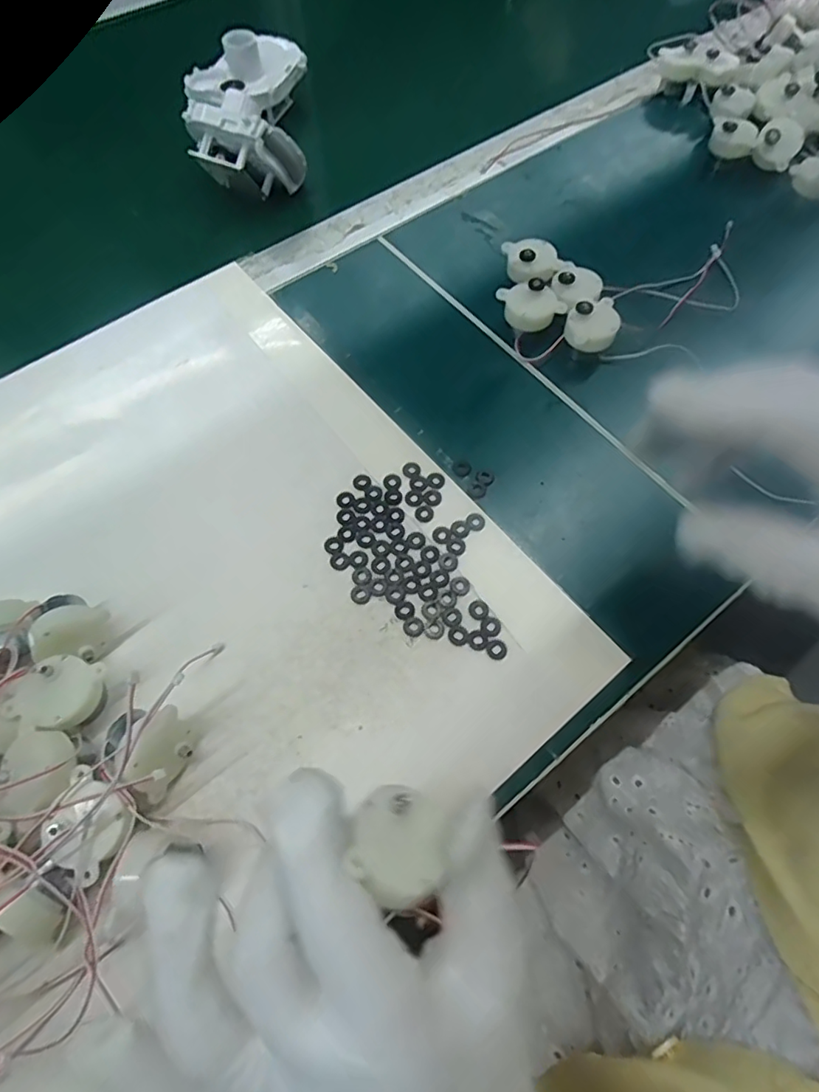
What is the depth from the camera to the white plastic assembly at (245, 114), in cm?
43.6
